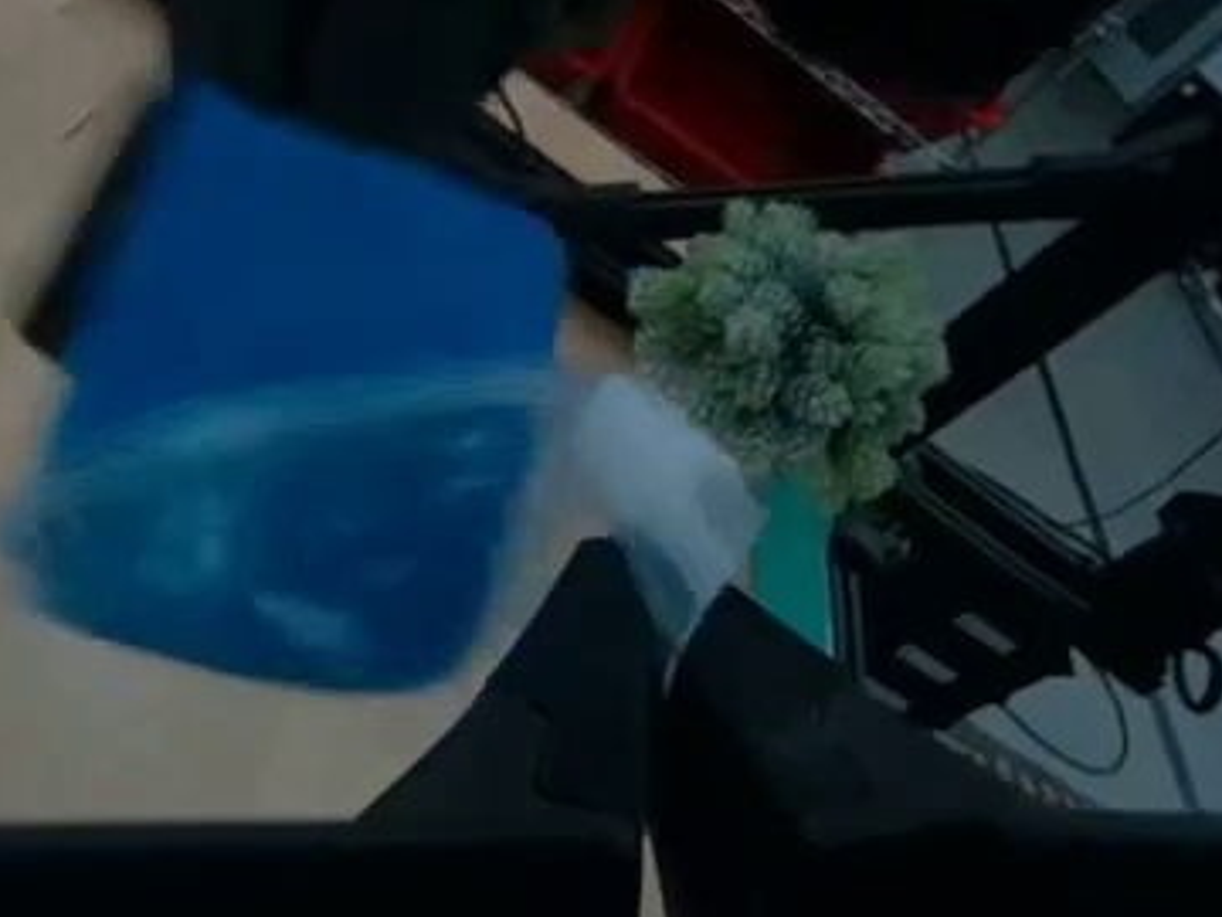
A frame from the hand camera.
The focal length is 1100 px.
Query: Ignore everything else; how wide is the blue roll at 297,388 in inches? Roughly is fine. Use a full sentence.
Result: Edge to edge, the blue roll at 297,388 spans 2 inches.
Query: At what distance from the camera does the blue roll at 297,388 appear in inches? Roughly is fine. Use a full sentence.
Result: The camera is separated from the blue roll at 297,388 by 5 inches.
